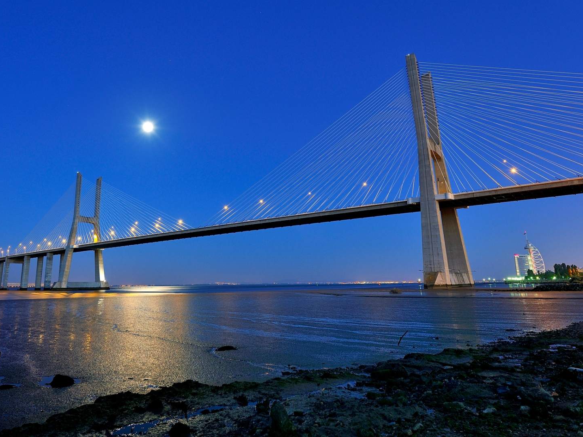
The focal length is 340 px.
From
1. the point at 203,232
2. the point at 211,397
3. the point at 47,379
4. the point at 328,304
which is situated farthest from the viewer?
the point at 203,232

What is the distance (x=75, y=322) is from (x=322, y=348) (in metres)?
11.5

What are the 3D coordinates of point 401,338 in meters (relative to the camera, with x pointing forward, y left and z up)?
(9.07, -2.74, -3.05)

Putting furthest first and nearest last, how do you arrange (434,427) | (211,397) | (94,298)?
(94,298) > (211,397) > (434,427)

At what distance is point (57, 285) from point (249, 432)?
79687mm

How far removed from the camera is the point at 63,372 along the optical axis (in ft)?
19.3

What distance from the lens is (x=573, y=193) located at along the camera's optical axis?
39.3 m

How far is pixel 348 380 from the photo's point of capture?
5.28m

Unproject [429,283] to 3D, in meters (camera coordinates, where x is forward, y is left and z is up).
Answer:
(38.44, -14.45, -6.93)

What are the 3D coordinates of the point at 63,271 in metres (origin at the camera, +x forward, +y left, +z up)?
(63.12, 44.81, -10.46)

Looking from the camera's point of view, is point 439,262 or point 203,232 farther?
point 203,232

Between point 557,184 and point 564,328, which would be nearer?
point 564,328

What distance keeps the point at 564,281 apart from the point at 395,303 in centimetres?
5729

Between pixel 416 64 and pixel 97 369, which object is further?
pixel 416 64

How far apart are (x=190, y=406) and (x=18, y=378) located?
3.80 metres

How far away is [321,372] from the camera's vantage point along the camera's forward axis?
5.74m

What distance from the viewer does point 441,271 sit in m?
37.9

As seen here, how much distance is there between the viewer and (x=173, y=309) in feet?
68.3

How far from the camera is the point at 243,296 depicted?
42857 mm

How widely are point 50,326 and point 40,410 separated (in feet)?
34.4

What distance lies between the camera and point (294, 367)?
631 cm

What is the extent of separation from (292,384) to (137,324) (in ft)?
33.4

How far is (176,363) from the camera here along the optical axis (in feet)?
21.9
